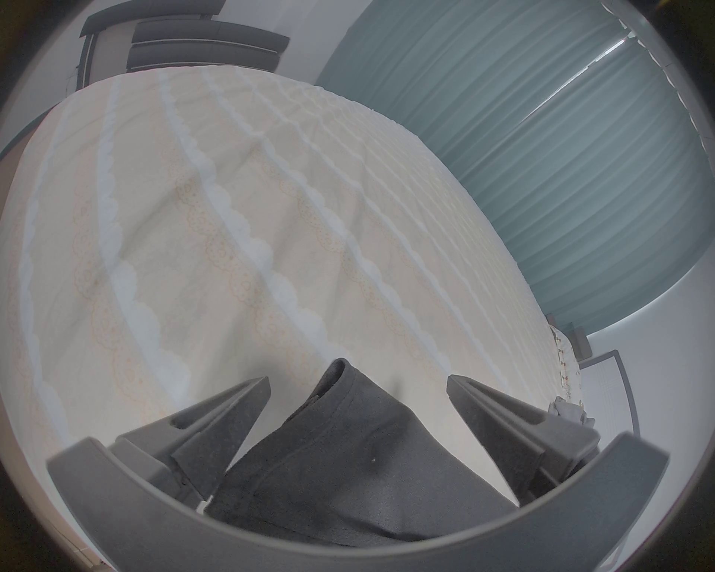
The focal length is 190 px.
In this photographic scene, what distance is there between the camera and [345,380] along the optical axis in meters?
0.094

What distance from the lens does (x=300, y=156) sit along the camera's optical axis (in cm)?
18.5

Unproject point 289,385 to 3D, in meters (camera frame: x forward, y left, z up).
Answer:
(0.095, 0.036, -0.054)

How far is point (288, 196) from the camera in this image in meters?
0.149

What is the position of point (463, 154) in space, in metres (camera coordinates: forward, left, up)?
(1.063, -0.740, 0.903)

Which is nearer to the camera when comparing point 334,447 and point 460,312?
point 334,447

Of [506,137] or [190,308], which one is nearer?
[190,308]

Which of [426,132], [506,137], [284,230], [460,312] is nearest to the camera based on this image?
[284,230]

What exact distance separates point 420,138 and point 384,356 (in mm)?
1596

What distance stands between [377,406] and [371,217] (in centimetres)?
17.8

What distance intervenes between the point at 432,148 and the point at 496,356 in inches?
57.99

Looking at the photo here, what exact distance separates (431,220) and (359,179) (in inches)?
5.93

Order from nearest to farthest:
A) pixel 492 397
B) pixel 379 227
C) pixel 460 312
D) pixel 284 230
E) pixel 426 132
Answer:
pixel 492 397
pixel 284 230
pixel 379 227
pixel 460 312
pixel 426 132

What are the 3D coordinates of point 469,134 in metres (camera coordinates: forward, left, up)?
(0.973, -0.761, 1.015)

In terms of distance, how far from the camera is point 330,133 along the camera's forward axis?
0.261 m

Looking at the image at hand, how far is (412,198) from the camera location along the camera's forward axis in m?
0.310

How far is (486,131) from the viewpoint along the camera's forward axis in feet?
2.934

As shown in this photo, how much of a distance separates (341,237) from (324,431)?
14.1cm

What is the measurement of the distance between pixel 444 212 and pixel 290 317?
0.408m

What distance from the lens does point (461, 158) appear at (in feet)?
3.559

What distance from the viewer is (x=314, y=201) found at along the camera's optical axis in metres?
0.165

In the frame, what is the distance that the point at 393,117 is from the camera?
1179mm

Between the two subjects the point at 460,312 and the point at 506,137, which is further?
the point at 506,137
